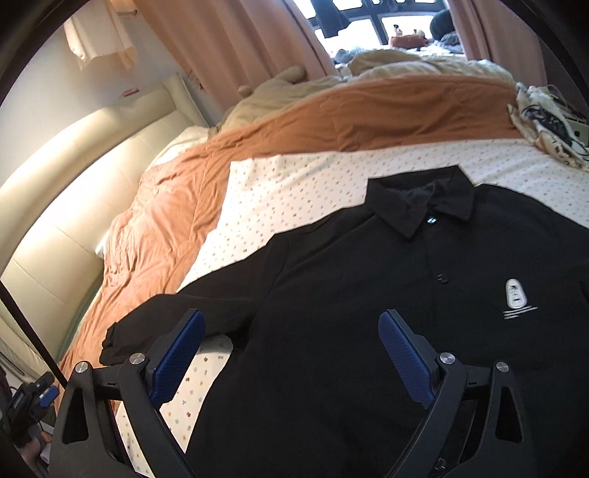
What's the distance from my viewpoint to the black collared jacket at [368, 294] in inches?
approximately 9.8 in

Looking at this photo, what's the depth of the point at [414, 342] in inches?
approximately 3.1 in

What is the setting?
A bedroom, on a bed

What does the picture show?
A black collared garment with a small white logo is spread out on a bed with orange and white bedding, with the gripper's jaws in the foreground.

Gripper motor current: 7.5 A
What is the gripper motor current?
The gripper motor current is 7.5 A.

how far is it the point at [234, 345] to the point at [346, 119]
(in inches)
approximately 22.4 in

